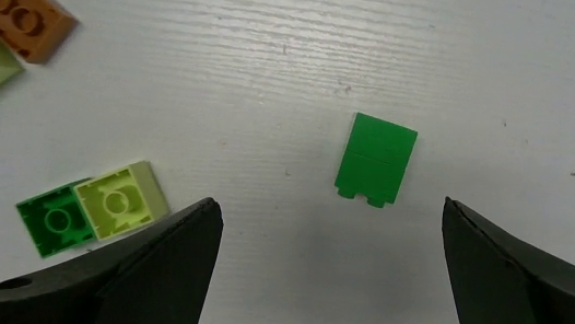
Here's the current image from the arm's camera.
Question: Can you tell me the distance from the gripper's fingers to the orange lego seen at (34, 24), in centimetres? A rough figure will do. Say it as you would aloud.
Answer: nineteen centimetres

